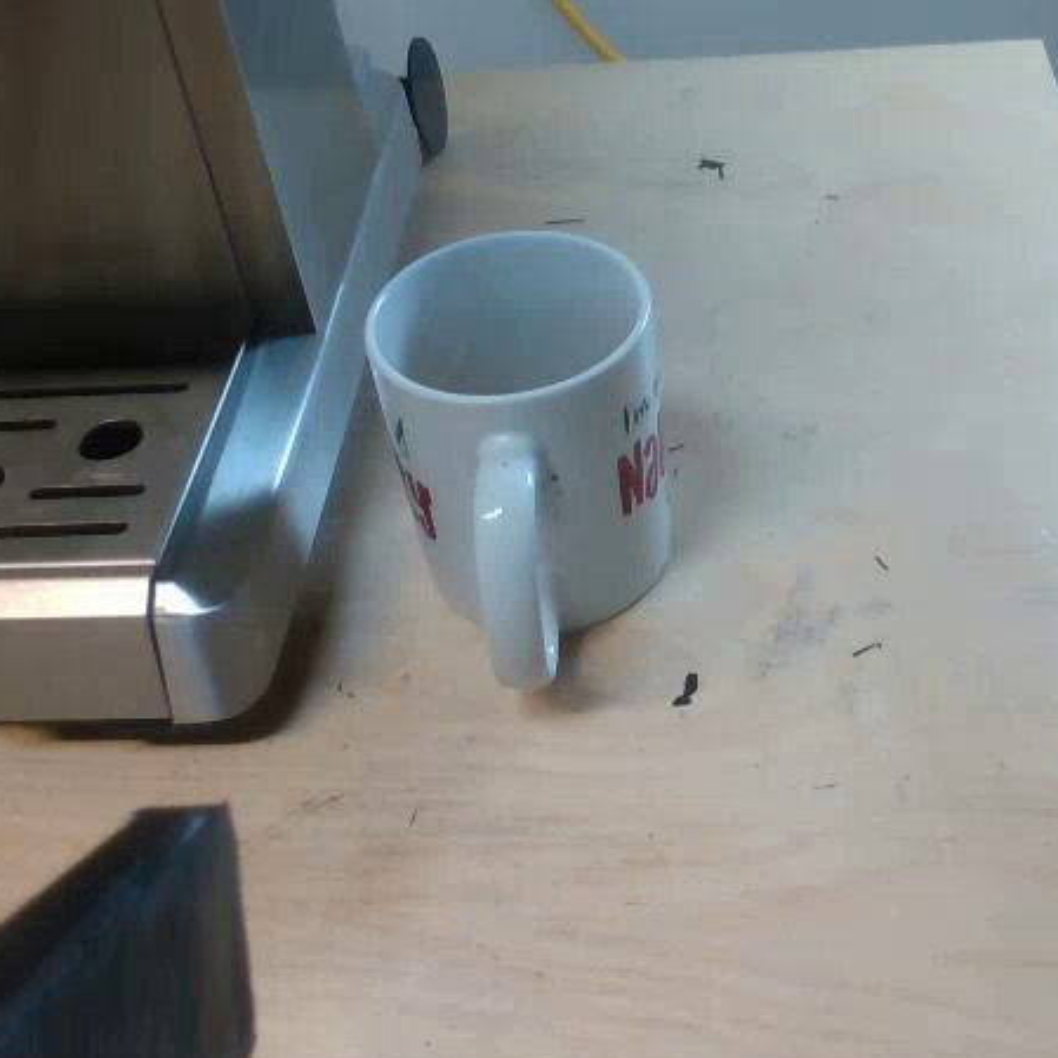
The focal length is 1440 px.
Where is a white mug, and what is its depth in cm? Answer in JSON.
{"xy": [510, 342], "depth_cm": 45.3}
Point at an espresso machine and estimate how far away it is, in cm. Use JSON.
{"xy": [147, 173], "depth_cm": 44.1}
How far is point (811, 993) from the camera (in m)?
0.358
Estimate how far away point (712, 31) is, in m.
1.133
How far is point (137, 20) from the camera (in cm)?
41.1
